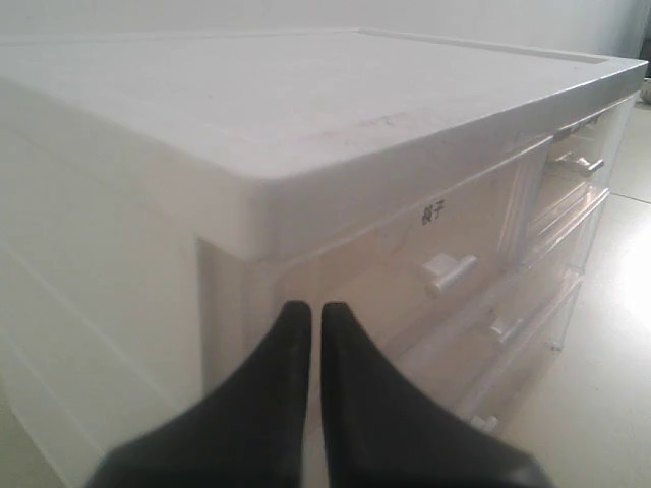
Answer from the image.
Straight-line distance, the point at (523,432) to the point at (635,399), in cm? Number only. 10.1
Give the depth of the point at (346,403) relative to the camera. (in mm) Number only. 71
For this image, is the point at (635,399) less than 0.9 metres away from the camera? Yes
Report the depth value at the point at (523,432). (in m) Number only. 0.352
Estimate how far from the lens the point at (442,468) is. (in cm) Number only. 5.0
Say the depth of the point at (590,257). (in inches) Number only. 22.9
